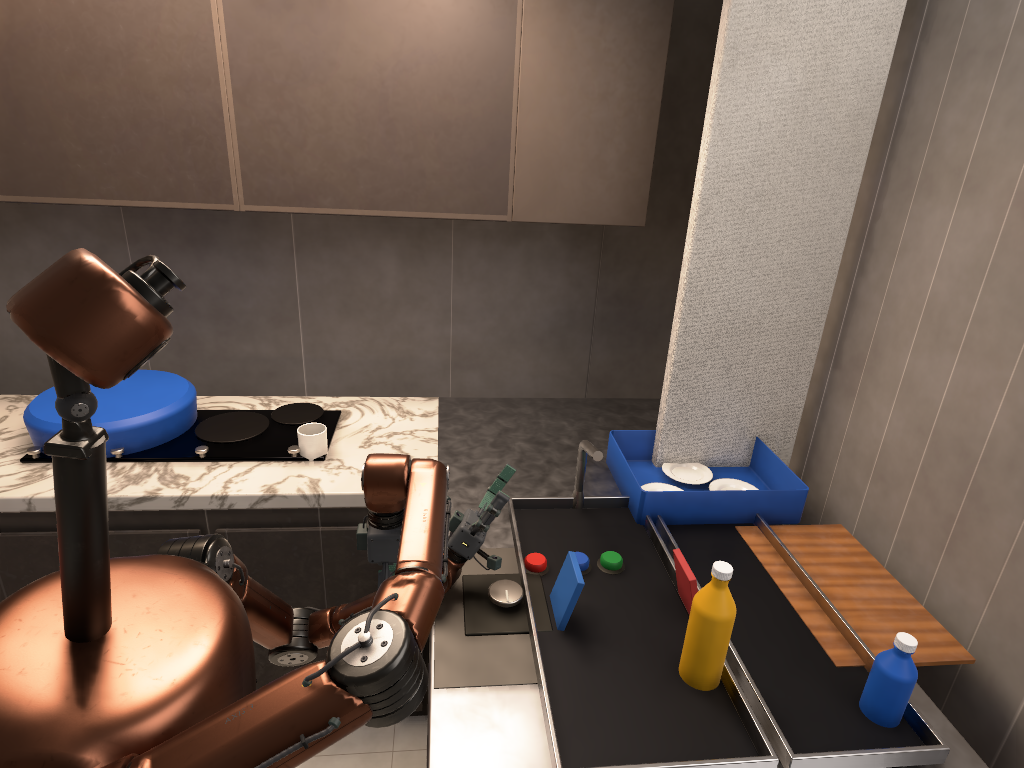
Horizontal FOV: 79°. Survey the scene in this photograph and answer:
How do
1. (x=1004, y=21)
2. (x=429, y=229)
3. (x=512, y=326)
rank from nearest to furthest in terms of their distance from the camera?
(x=1004, y=21), (x=429, y=229), (x=512, y=326)

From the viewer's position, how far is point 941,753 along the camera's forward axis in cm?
102.6

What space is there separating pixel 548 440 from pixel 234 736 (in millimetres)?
1462

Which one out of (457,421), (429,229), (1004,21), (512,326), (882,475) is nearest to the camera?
(1004,21)

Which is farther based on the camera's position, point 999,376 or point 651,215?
point 651,215

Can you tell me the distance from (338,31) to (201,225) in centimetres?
96.9

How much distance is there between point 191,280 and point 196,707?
198.2cm

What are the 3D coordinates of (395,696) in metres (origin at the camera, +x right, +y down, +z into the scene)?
(-0.133, 0.356, 0.708)

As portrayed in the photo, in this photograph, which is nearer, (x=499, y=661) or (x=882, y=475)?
(x=499, y=661)

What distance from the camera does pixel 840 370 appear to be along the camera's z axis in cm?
181.5

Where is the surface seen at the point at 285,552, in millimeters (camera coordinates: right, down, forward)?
(-635, 472, 1740)

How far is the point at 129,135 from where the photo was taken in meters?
1.773

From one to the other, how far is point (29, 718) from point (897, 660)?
1.256 meters

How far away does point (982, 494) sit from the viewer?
52.67 inches

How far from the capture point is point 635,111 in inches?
74.37

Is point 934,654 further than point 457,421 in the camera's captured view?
No

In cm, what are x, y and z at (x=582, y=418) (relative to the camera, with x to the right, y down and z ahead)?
(25.2, 12.4, 222.3)

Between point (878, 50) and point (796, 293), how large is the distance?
61.2cm

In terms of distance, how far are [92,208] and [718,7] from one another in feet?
7.742

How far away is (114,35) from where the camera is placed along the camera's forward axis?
1678mm

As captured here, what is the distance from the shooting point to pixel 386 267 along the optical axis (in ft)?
7.997

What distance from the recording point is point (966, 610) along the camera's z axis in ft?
4.514

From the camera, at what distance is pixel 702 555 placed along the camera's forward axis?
4.967ft
